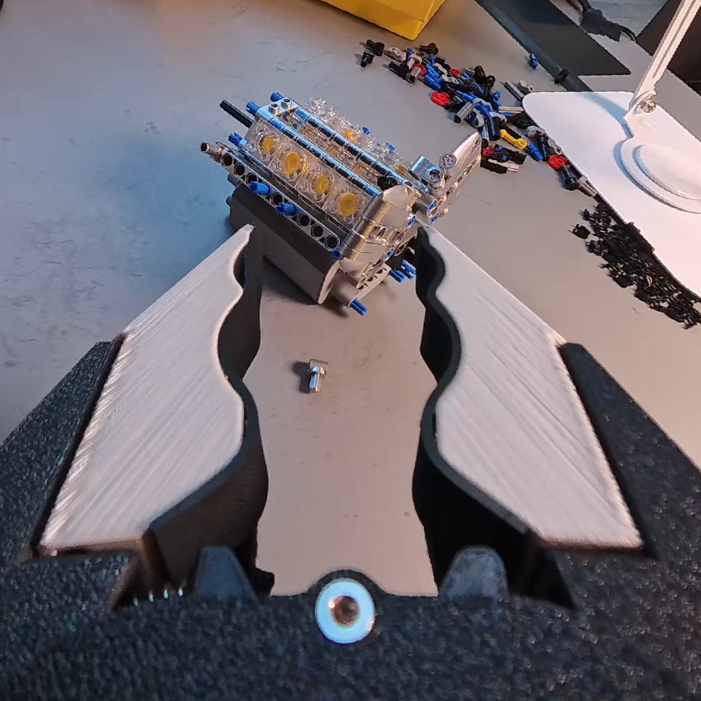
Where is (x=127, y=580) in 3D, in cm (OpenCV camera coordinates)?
(-2.6, 2.6, 6.2)

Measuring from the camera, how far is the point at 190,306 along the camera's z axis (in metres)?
0.102

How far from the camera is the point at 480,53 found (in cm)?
43.3

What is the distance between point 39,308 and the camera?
0.702 feet

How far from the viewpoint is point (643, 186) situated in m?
0.372

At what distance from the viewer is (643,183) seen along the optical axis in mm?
366

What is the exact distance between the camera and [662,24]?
1.747 metres

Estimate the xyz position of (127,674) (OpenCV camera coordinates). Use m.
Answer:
(-0.021, 0.029, 0.051)

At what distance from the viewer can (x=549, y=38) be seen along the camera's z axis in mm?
488

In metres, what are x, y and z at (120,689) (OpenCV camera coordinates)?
(-0.021, 0.030, 0.050)

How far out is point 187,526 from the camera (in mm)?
68

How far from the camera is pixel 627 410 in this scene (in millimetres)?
83
